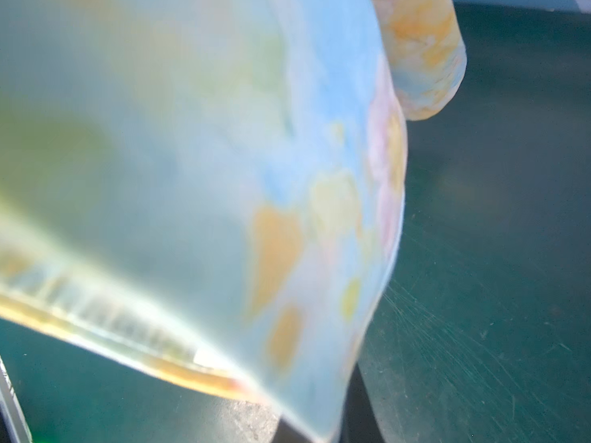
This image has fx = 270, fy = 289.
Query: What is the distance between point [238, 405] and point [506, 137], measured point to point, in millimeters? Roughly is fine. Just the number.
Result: 369
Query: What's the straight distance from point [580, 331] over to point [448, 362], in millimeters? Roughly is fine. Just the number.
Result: 99
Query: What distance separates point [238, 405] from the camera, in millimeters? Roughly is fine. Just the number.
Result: 286
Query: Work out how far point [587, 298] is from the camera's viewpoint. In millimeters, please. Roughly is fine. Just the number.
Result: 195
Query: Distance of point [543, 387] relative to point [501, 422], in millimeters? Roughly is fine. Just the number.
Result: 41
